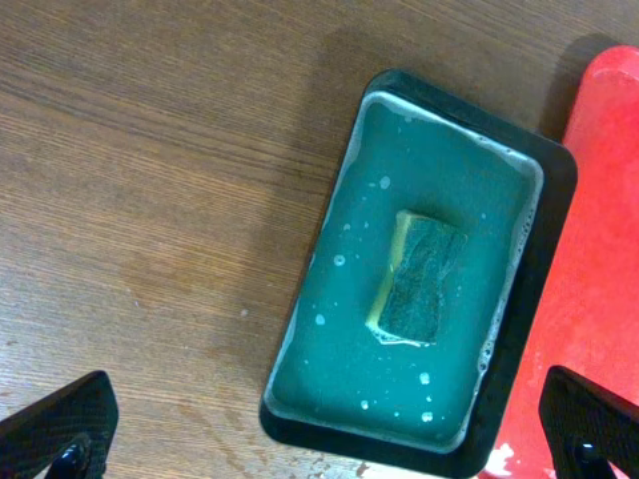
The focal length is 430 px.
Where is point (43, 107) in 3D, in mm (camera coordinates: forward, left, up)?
(290, 183, 88)

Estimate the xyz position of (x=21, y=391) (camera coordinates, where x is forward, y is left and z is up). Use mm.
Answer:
(293, 200, -103)

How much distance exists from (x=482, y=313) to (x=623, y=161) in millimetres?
202

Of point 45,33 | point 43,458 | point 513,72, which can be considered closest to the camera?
point 43,458

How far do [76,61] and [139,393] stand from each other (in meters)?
0.233

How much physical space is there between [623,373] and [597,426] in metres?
0.417

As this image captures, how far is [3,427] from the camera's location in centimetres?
7.0

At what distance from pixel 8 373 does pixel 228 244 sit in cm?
16.8

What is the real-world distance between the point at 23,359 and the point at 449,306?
1.026 feet

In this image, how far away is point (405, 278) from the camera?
327 millimetres

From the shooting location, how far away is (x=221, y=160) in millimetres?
316

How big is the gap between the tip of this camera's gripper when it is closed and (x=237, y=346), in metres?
0.241

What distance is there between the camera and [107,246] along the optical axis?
0.301 meters

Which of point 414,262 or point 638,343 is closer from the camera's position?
point 414,262

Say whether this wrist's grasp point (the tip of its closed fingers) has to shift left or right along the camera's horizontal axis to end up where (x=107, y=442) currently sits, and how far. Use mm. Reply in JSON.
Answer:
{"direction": "left", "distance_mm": 48}

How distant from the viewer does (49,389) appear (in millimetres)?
297

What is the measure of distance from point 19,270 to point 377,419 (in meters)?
0.282

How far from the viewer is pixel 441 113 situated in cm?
33.9

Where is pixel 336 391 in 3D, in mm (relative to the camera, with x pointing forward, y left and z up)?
(338, -13, -119)

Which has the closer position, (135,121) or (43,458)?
(43,458)

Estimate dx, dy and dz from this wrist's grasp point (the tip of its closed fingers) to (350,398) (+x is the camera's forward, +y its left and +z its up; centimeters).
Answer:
(24.6, -2.4, -9.2)

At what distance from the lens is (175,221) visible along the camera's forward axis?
0.311m

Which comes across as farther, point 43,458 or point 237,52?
point 237,52

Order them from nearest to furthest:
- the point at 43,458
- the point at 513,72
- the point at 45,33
the point at 43,458 → the point at 45,33 → the point at 513,72

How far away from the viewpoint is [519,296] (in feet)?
1.147

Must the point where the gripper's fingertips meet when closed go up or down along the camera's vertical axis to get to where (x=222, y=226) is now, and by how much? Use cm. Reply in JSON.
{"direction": "up", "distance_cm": 4.3}

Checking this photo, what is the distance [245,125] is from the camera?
12.56 inches
